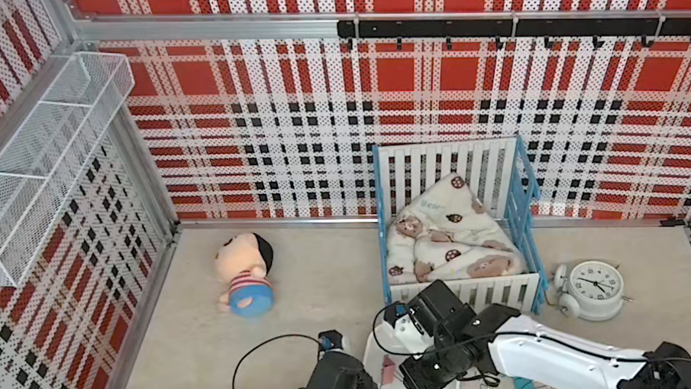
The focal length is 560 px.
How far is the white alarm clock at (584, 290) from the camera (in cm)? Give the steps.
Edge pixels: (547, 290), (622, 290)
Actual size ~ 13.8 cm
Size in the image = 622 - 547 = 75 px
Depth = focal length * actual size / size in the image = 560 * 13.8 / 75 = 103.0 cm
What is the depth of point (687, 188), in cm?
121.0
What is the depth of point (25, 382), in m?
0.824
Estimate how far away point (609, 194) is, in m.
1.239
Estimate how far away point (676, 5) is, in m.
0.918
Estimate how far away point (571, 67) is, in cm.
100.6
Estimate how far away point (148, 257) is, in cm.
121.2
